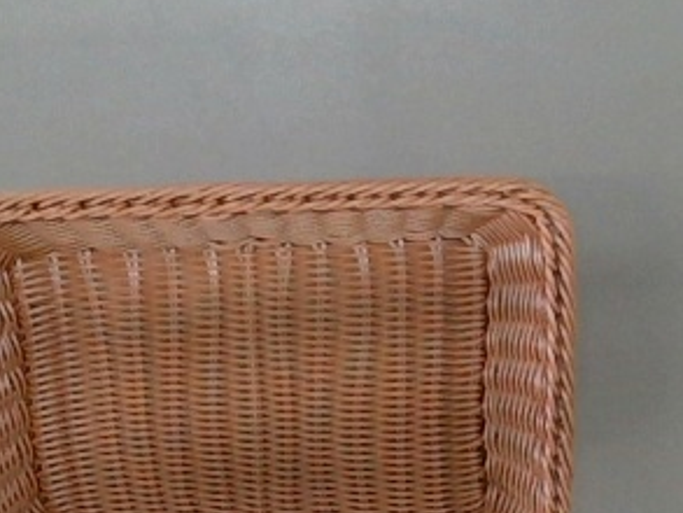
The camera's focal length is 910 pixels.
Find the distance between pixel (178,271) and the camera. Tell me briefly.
Maybe 0.515 meters.
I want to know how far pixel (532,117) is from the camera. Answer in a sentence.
I'd say 0.511 meters.
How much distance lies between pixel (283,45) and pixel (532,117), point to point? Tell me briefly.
About 0.142 meters apart.
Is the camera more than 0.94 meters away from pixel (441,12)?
no
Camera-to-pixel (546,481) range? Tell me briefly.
Around 0.483 meters.
